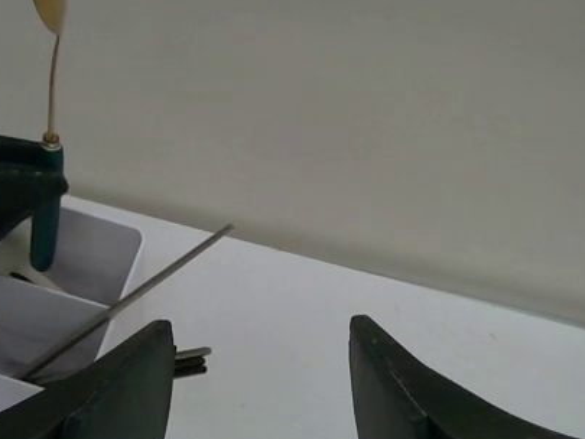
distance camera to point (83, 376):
4.0 in
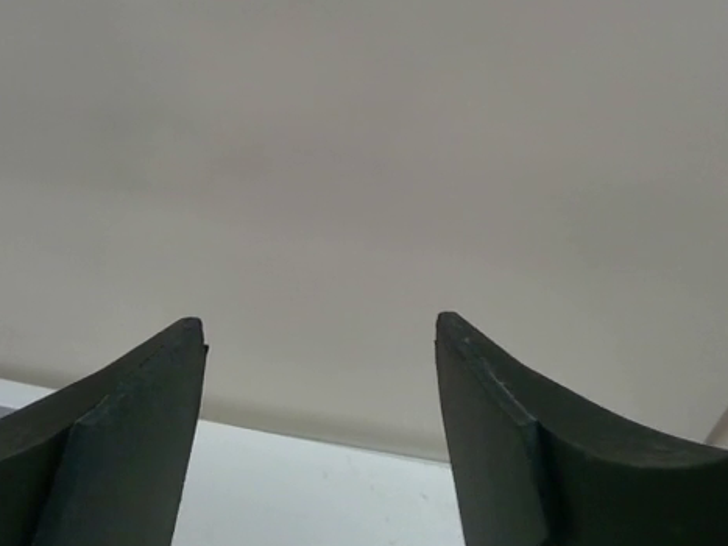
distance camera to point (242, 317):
20.8 in
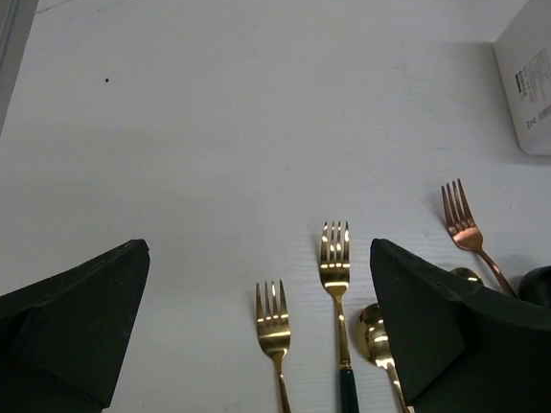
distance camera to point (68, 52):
14.0 in
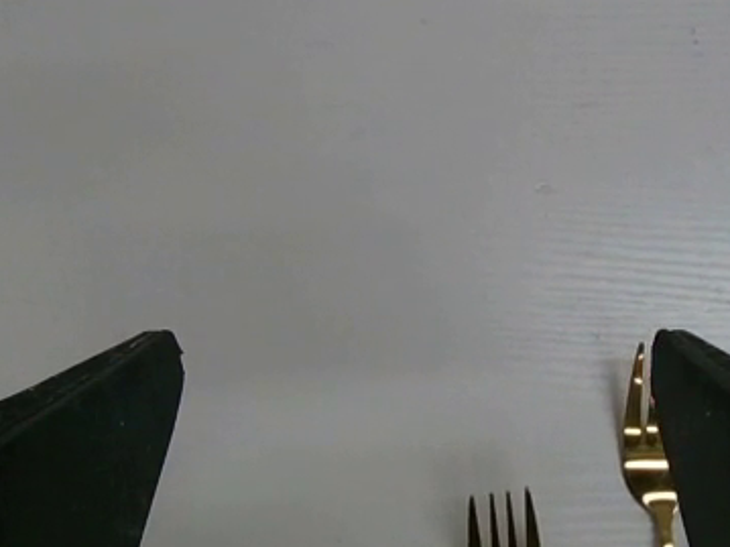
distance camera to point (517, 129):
11.1 in
